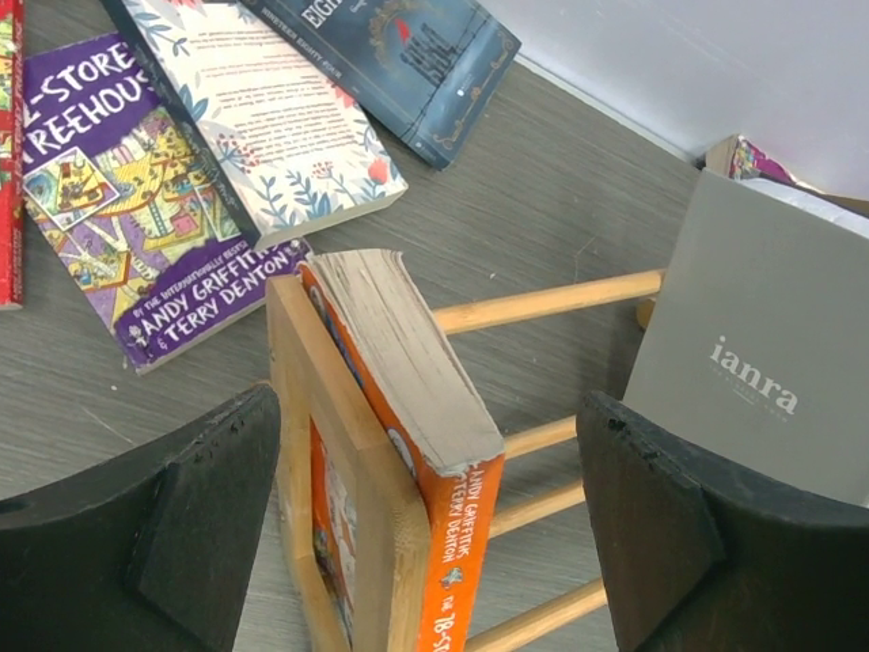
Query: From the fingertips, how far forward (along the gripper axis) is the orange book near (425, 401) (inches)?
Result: 0.6 inches.
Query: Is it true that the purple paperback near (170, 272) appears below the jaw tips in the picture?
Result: No.
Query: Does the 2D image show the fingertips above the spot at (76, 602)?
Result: Yes.
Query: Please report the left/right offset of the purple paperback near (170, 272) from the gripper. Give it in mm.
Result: Left by 160 millimeters.
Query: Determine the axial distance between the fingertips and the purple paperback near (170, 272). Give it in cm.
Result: 17.4 centimeters.
